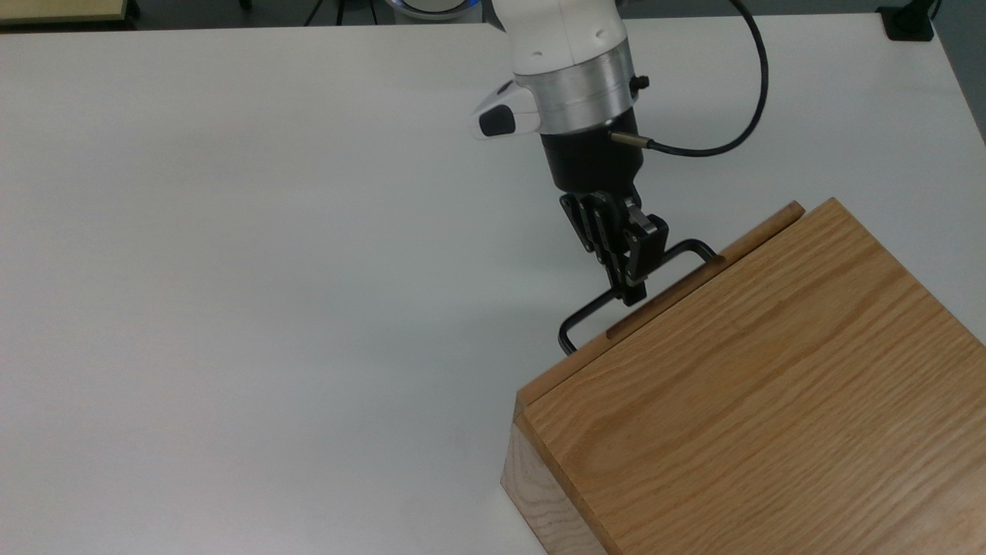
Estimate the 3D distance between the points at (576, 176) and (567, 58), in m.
0.094
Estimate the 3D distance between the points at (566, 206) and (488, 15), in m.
0.182
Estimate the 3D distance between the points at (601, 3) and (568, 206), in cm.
20.0
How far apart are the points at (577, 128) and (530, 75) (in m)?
0.054
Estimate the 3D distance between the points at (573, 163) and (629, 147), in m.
0.045
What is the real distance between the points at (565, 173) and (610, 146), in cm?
4.1
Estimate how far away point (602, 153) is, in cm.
51.8
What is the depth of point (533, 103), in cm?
50.5
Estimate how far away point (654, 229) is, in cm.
53.2
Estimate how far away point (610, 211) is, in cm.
55.5
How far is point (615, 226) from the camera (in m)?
0.558
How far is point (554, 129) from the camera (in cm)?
51.0
